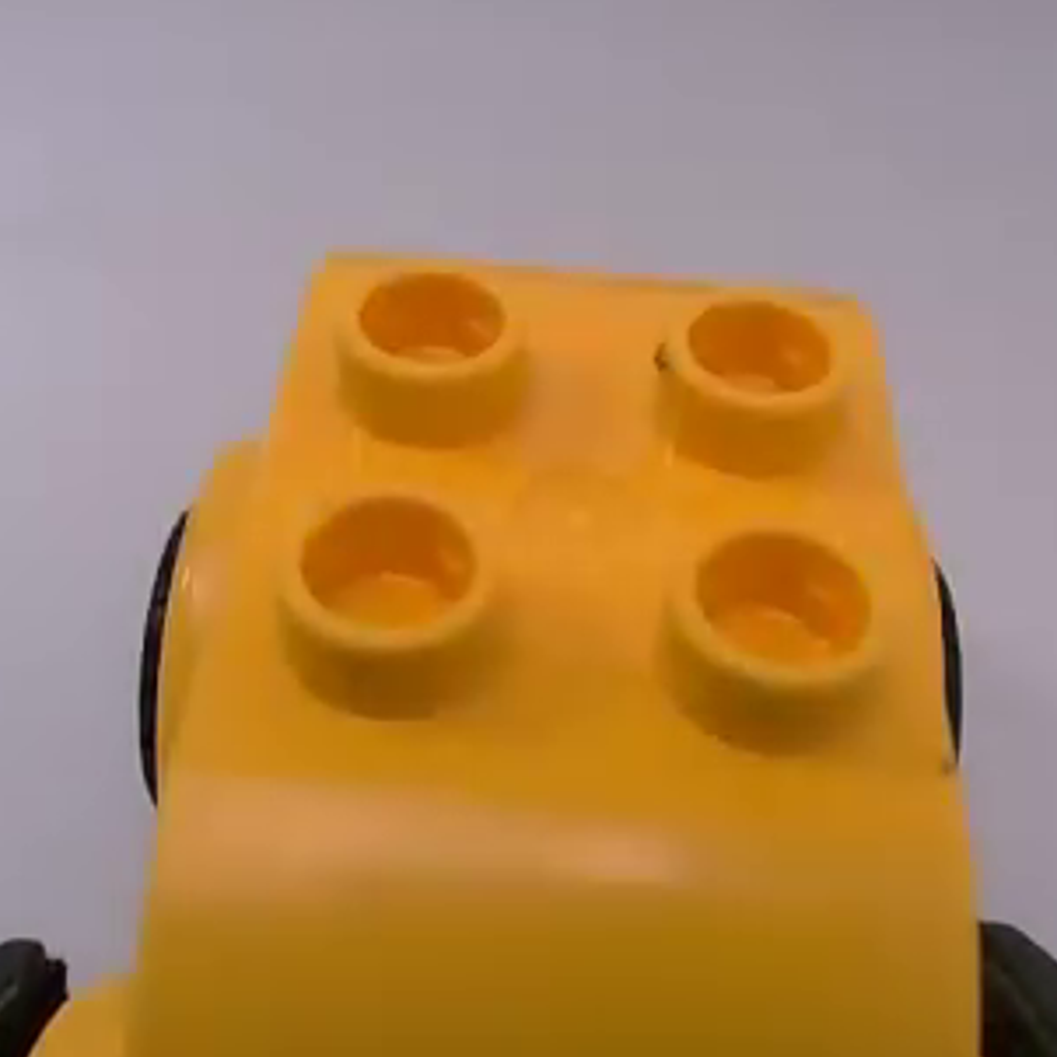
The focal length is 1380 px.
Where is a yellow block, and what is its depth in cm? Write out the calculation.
Position in the image: (551, 1006)
Edges: (166, 798), (957, 798)
Span in pixels = 957 - 166 = 791 px
True span ≈ 3.4 cm
Depth = focal length * true span / span in pixels = 1380 * 3.4 / 791 = 5.9 cm
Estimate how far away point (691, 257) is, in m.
0.174
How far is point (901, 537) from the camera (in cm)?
6.7
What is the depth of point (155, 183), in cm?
18.6
